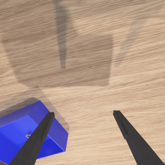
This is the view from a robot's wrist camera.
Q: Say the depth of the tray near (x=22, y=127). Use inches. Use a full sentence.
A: Seen from the camera, the tray near (x=22, y=127) lies at a depth of 8.6 inches.
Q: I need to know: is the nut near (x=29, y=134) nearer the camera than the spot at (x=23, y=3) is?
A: No
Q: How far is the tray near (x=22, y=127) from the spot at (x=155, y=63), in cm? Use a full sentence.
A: The Euclidean distance from the tray near (x=22, y=127) to the spot at (x=155, y=63) measures 37.0 centimetres.
